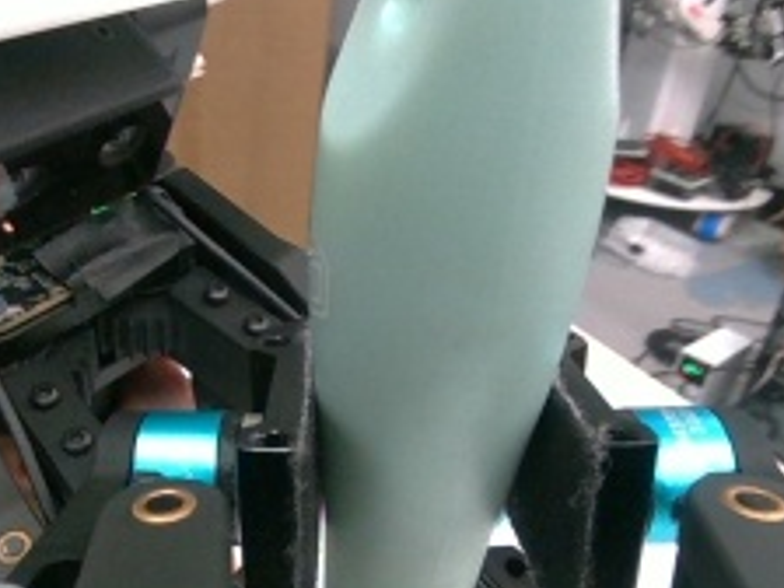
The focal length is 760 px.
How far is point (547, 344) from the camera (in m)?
0.08
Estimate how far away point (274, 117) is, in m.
1.95
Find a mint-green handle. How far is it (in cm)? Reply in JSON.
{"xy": [470, 113], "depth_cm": 6.2}
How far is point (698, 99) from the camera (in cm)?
289.8
